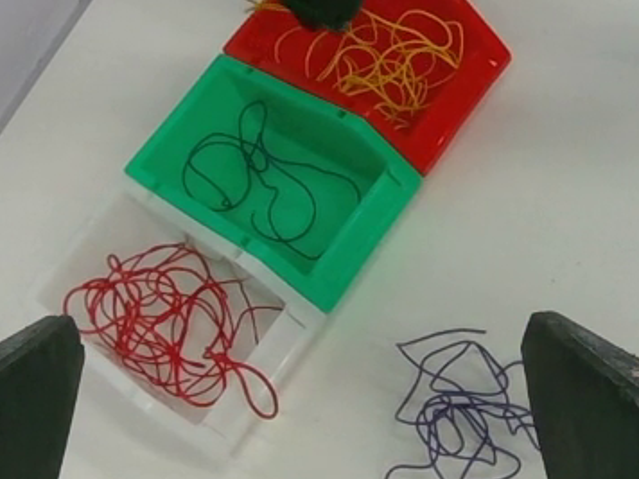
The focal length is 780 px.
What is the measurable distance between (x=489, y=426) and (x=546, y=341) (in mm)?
384

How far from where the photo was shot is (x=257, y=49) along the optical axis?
23.33 inches

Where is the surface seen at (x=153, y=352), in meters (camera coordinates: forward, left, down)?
(0.568, 0.122, 0.083)

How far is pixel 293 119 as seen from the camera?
1.911 feet

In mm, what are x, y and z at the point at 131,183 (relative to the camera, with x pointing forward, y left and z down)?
(564, 137, -41)

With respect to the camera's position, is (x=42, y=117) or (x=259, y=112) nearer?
(x=259, y=112)

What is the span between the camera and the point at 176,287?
0.589 metres

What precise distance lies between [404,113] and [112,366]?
274 mm

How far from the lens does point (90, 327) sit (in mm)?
548

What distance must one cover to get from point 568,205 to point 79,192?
409 mm

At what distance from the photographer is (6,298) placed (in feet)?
2.143

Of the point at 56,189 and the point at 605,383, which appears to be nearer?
the point at 605,383

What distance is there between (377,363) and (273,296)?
0.303ft

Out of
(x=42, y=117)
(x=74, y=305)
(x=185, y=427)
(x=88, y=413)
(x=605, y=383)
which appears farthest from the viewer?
(x=42, y=117)

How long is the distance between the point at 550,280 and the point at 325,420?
180 millimetres

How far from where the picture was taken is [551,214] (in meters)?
0.548

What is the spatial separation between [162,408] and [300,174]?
0.216 metres

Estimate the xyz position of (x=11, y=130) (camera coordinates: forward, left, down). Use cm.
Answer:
(74.0, 29.7, -10.6)

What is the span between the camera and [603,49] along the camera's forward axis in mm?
593

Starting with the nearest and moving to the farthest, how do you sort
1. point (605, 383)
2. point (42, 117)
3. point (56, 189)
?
point (605, 383) < point (56, 189) < point (42, 117)

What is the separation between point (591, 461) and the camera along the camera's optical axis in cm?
11.4

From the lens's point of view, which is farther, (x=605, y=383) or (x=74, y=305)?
(x=74, y=305)

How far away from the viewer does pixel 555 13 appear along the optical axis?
24.37 inches
